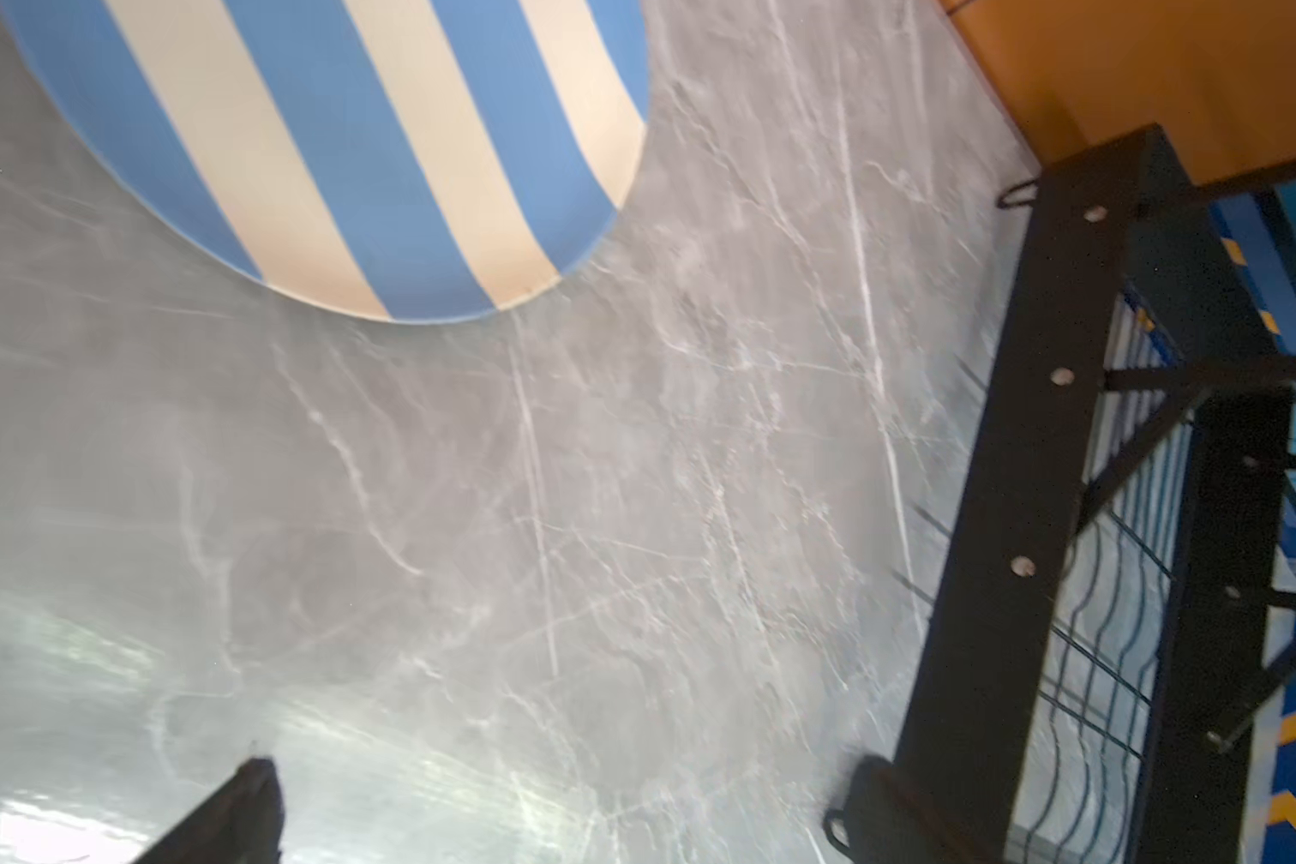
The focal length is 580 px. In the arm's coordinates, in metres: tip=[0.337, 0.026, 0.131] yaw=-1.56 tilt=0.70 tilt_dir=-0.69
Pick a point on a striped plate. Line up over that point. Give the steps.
Striped plate: at (381, 123)
Spot straight below the gripper: (412, 635)
Error right in the image ≈ -0.012 m
Error up in the image ≈ 0.160 m
Image right, in the arm's axes = (cos(yaw), sin(yaw)) = (cos(-1.56), sin(-1.56)) = (0.011, -1.000)
Image up, in the arm's axes = (-sin(yaw), cos(yaw)) = (1.000, 0.011)
Move = error right × image right + error up × image up = -0.012 × (0.011, -1.000) + 0.160 × (1.000, 0.011) = (0.160, 0.014) m
Goal = tip + move = (0.337, 0.026) + (0.160, 0.014) = (0.497, 0.040) m
Length of the move = √(0.160² + 0.014²) = 0.161 m
Lined up before moving (within 0.02 m)? 0.161 ≥ 0.02, so no
